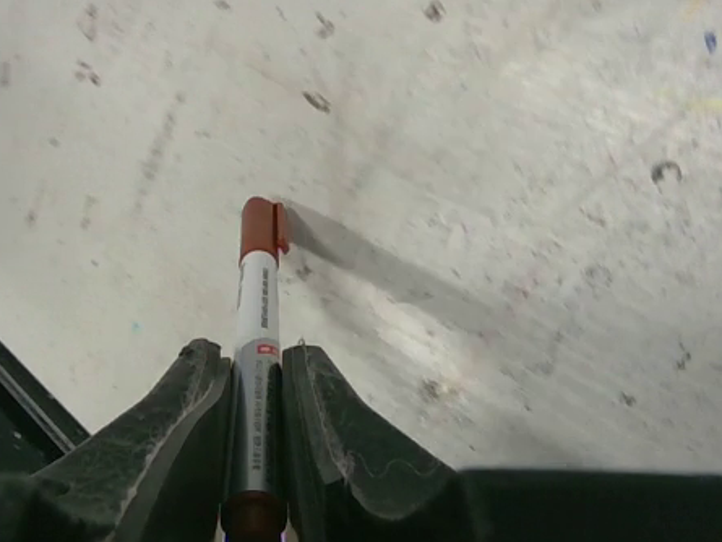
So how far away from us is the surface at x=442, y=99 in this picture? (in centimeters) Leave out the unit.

20.5

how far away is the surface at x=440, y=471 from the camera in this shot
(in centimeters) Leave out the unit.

8.0

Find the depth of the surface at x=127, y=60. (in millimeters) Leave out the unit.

266

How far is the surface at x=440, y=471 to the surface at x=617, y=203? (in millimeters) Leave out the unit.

122

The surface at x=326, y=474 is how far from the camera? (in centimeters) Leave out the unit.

7.8

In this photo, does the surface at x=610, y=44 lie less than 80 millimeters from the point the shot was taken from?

no

